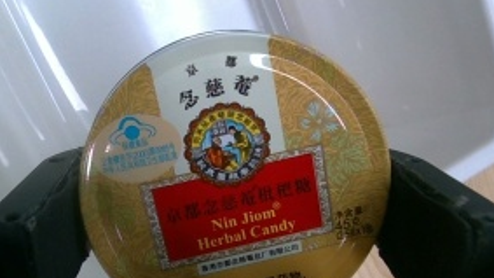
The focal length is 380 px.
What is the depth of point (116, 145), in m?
0.077
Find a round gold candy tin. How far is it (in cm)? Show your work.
Position in the image: (236, 166)
Edges: (81, 181), (388, 181)
Size in the image = 388 - 81 = 307 px
Actual size ≈ 6.7 cm
Depth = focal length · actual size / size in the image = 380 · 6.7 / 307 = 8.3 cm
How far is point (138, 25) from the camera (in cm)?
22.4
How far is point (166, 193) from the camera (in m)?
0.079
